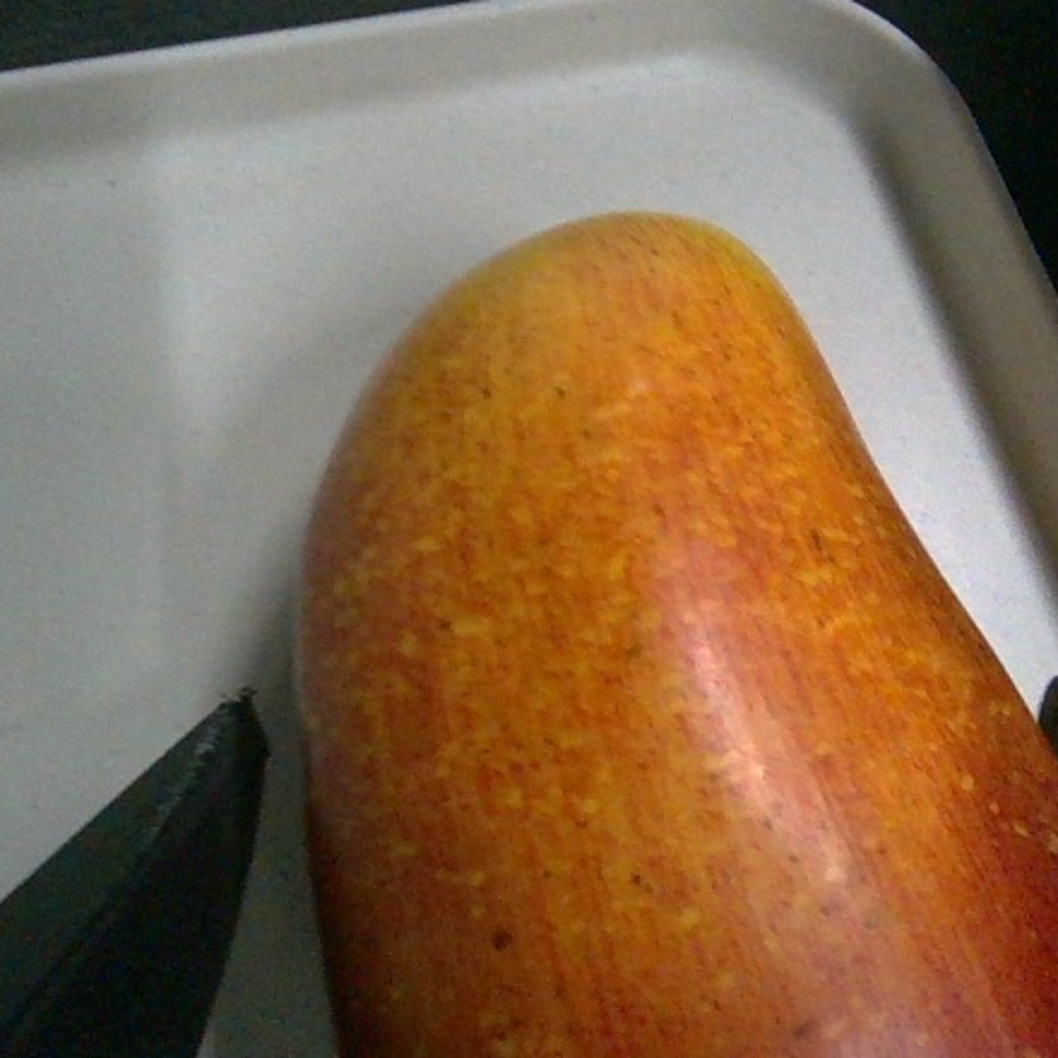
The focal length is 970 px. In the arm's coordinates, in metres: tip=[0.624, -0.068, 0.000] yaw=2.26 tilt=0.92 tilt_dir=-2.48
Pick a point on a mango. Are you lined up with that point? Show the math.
Mango: at (705, 717)
Going straight down, the gripper lands at: (642, 738)
Error right in the picture ≈ 0.000 m
Error up in the picture ≈ -0.005 m, after correcting for the viewing angle (in raw pixels, the point is above the landing spot)
Picture right, in the arm's axes = (cos(yaw), sin(yaw)) = (cos(2.26), sin(2.26)) = (-0.636, 0.772)
Picture up, in the arm's axes = (-sin(yaw), cos(yaw)) = (-0.772, -0.636)
Move = error right × picture right + error up × picture up = 0.000 × (-0.636, 0.772) + (-0.005) × (-0.772, -0.636) = (0.004, 0.003) m
New position = tip + move = (0.624, -0.068) + (0.004, 0.003) = (0.628, -0.065) m
Distance to move = √(0.004² + 0.003²) = 0.005 m
Lined up (within 0.02 m)? 0.005 < 0.02, so yes
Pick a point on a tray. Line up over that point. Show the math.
Tray: at (6, 405)
Going straight down, the gripper lands at: (642, 738)
Error right in the picture ≈ -0.079 m
Error up in the picture ≈ 0.046 m
Picture right, in the arm's axes = (cos(yaw), sin(yaw)) = (cos(2.26), sin(2.26)) = (-0.636, 0.772)
Picture up, in the arm's axes = (-sin(yaw), cos(yaw)) = (-0.772, -0.636)
Move = error right × picture right + error up × picture up = -0.079 × (-0.636, 0.772) + 0.046 × (-0.772, -0.636) = (0.015, -0.090) m
New position = tip + move = (0.624, -0.068) + (0.015, -0.090) = (0.639, -0.158) m
Distance to move = √(0.015² + (-0.090)²) = 0.091 m
Lined up before the move (within 0.02 m)? 0.091 ≥ 0.02, so no
